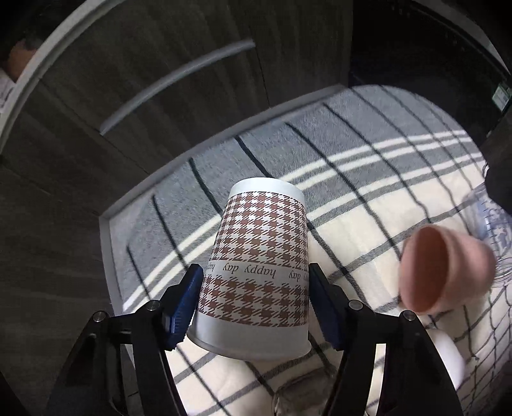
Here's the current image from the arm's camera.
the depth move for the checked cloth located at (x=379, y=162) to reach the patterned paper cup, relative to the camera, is closer
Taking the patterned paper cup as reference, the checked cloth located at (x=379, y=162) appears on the right side in the photo.
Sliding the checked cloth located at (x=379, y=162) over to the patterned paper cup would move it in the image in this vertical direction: down.
